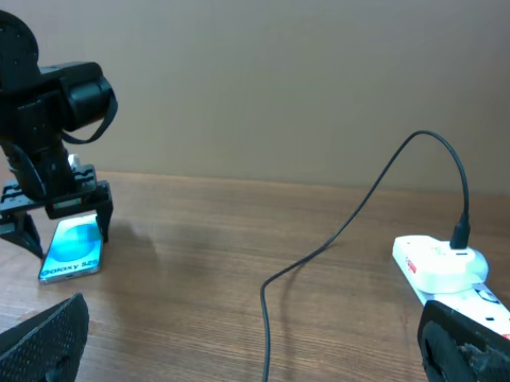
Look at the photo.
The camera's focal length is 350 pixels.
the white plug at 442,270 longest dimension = 9.7 centimeters
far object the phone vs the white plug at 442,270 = The phone
